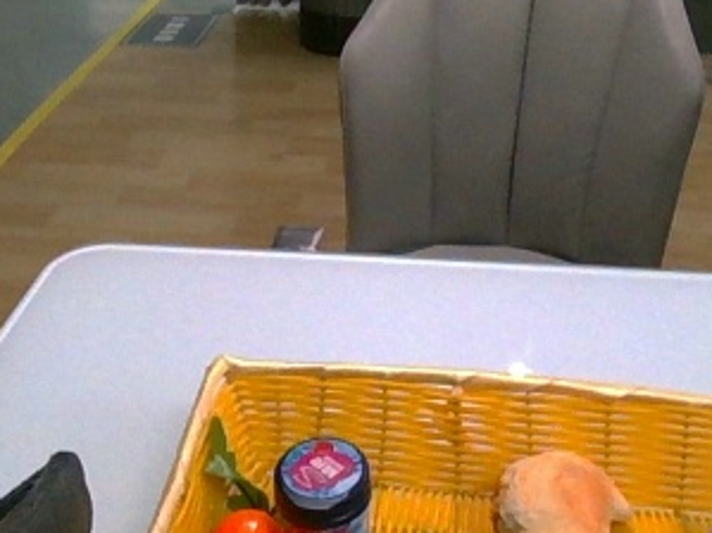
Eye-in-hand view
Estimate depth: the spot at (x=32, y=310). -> 76.3 cm
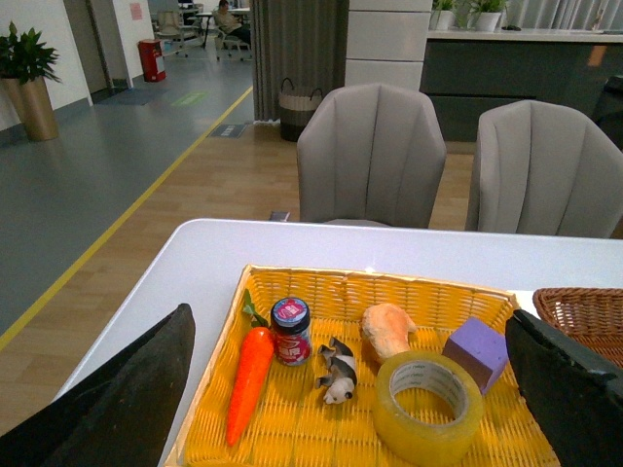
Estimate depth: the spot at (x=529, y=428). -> 42.1 cm
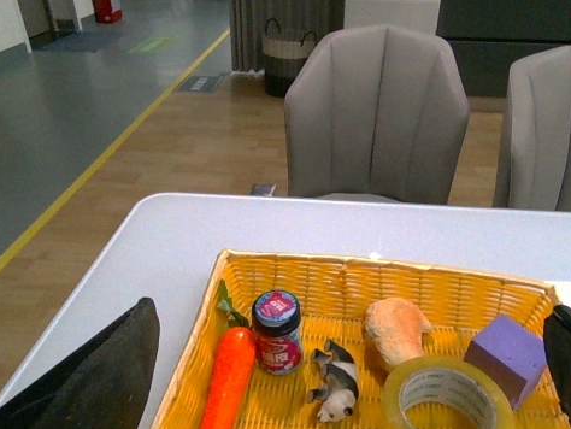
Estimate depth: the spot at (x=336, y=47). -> 101.2 cm
